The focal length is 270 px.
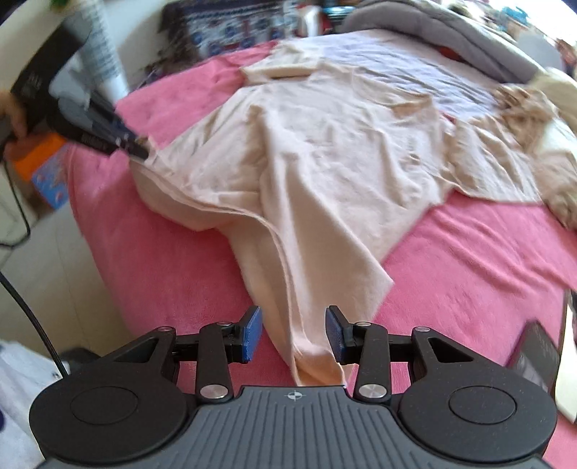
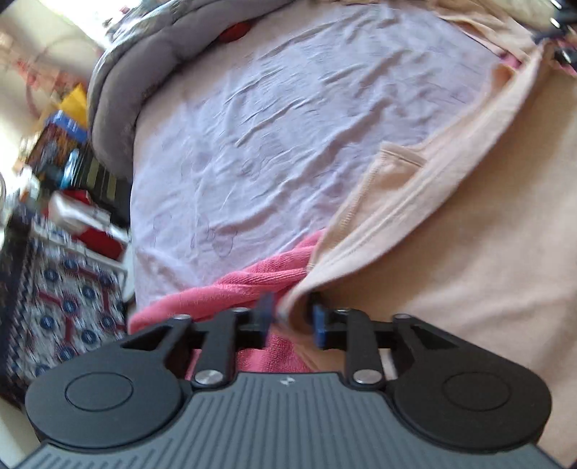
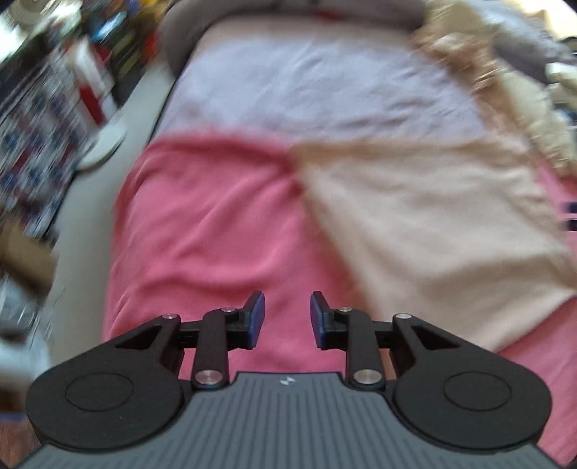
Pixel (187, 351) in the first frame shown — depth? About 8 cm.
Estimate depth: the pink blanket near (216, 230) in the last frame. About 23 cm.
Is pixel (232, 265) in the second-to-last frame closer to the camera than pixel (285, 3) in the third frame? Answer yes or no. Yes.
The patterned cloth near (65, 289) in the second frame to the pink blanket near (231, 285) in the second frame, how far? About 107 cm.
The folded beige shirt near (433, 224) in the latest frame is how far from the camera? About 25 cm.
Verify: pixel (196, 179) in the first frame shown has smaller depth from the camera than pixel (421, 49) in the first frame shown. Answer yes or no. Yes.
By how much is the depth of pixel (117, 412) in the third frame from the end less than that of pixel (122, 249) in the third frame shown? 17 cm.
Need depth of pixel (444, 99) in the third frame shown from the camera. About 41 cm.
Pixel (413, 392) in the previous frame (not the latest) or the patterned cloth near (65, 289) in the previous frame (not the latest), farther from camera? The patterned cloth near (65, 289) in the previous frame (not the latest).
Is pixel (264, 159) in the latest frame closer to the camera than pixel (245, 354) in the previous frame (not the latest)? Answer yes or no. No.
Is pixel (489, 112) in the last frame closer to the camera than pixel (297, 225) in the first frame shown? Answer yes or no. No.
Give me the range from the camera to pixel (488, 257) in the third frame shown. About 24 cm.
